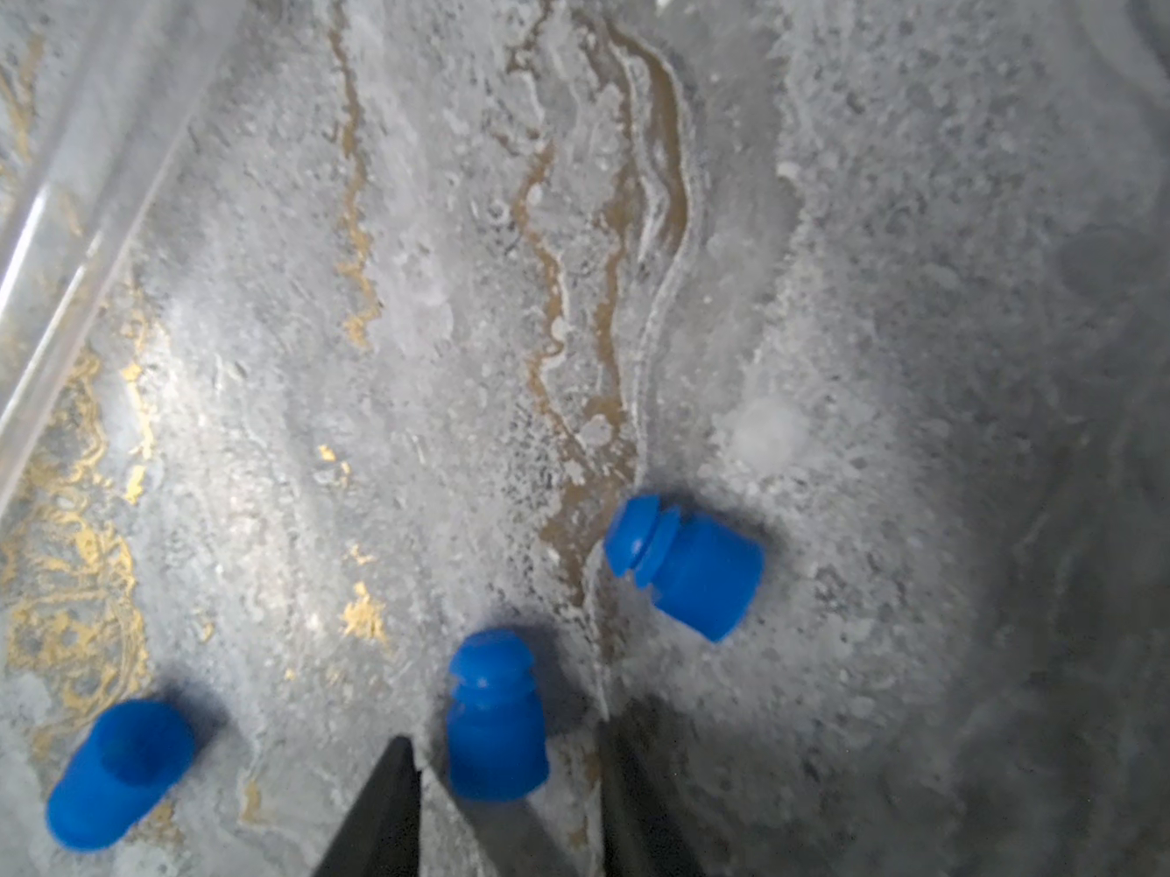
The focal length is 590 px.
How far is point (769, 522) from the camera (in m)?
0.098
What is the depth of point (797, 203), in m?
0.092
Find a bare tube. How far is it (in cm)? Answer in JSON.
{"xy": [172, 4], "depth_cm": 9.2}
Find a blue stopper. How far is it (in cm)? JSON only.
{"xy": [130, 760], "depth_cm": 9.4}
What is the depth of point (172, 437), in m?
0.099
